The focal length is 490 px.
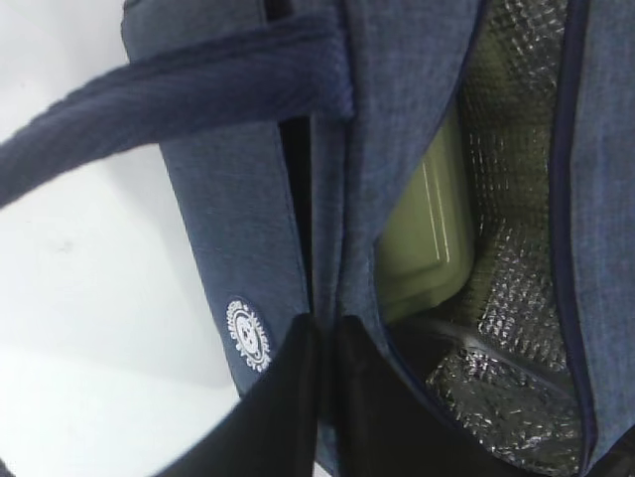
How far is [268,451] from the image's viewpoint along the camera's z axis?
6.6 centimetres

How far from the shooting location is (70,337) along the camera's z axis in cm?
26.2

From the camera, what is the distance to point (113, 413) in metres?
0.278

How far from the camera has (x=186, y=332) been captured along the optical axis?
289mm

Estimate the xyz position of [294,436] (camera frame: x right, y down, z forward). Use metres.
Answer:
(-0.003, 0.031, 0.070)

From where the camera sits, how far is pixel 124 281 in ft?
0.884

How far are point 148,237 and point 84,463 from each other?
13.2cm

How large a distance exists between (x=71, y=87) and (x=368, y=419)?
0.232 m

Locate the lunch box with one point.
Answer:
(432,249)

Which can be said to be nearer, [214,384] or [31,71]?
[31,71]

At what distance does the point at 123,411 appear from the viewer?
280 mm

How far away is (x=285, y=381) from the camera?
0.087 metres

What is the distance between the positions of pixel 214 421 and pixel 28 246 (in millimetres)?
151

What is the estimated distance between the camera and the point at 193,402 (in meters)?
0.298

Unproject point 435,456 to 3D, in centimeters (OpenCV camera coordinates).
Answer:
(1.5, 3.1, 6.5)

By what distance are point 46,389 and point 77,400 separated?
1.8cm

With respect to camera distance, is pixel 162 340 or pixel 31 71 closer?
pixel 31 71
